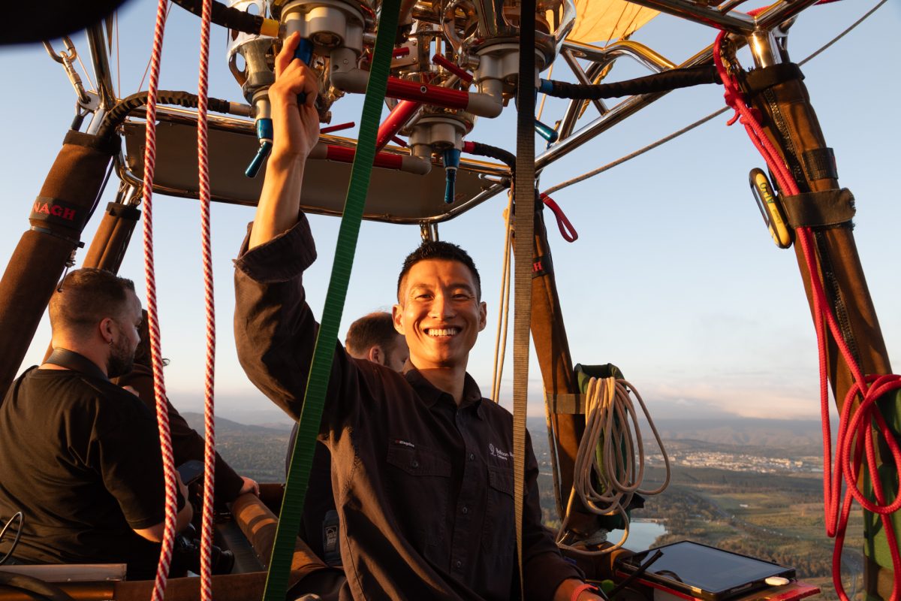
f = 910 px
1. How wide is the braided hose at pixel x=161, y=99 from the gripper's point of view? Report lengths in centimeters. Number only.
3
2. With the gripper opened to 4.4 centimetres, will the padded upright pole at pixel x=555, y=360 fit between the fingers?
no
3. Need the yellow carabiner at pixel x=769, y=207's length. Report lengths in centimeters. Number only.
16
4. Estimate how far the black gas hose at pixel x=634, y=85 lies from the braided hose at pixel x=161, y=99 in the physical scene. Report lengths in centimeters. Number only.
110
